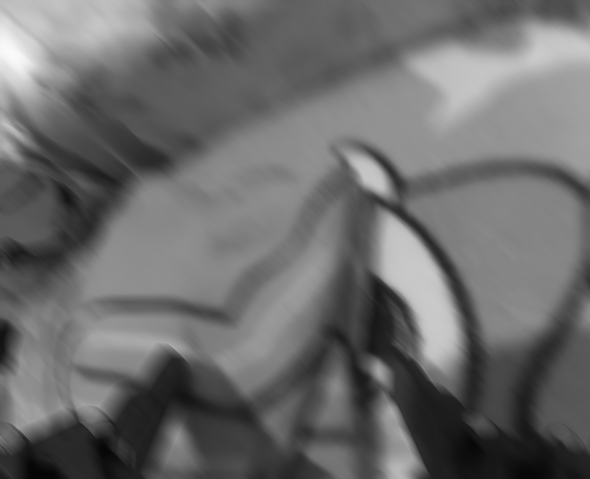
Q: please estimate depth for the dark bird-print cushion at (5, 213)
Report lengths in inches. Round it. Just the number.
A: 12
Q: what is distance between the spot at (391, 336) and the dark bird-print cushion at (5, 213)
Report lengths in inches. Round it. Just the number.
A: 18
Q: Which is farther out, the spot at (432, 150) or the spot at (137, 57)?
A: spot at (137, 57)
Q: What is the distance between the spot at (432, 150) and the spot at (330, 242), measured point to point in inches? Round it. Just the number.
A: 4
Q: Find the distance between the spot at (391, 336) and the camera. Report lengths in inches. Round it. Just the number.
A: 6
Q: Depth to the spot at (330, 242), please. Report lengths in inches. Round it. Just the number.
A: 5
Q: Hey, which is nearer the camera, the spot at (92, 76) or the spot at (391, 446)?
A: spot at (391, 446)
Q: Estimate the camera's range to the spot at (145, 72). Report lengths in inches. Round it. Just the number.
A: 9
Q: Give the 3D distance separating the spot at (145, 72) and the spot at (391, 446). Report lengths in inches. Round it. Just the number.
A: 12
